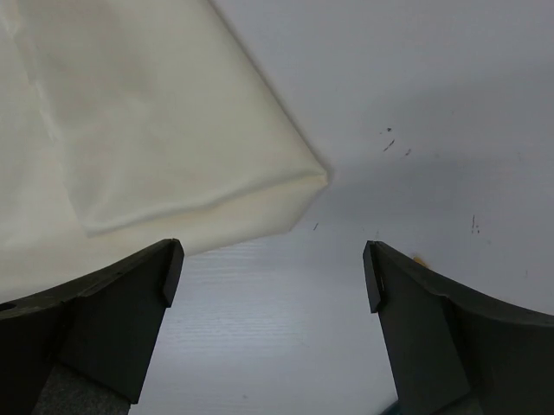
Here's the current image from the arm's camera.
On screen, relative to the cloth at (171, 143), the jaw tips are lower.
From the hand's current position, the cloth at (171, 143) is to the left.
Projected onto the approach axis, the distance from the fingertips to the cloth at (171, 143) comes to 11.9 cm.
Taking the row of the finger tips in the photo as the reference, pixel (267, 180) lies above it.
